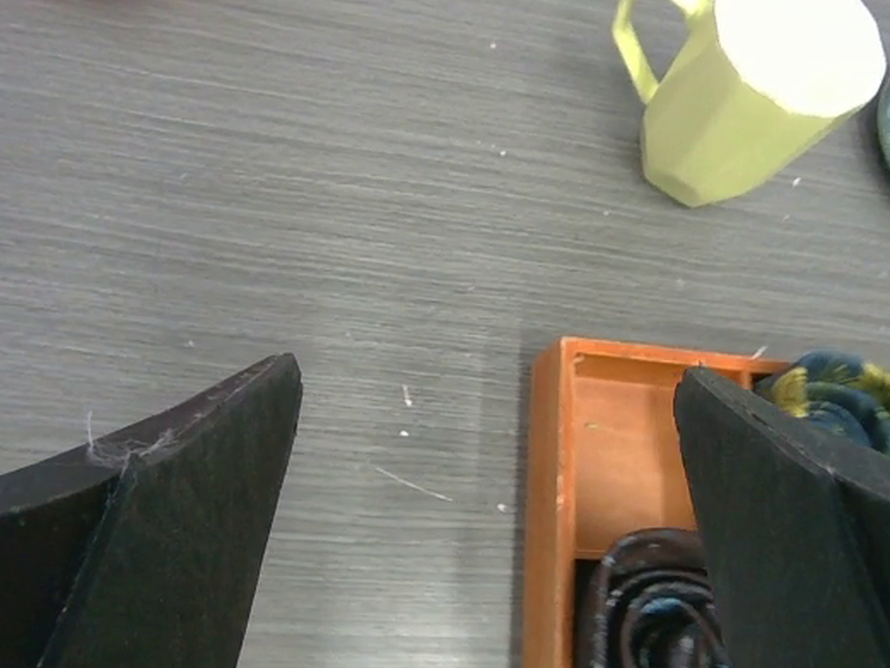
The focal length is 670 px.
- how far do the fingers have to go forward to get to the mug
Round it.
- approx. 18 centimeters
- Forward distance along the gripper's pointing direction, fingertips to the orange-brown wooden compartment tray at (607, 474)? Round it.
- approx. 6 centimeters
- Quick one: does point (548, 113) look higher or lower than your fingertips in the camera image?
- higher
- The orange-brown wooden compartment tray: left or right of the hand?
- right
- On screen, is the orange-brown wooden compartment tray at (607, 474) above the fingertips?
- no
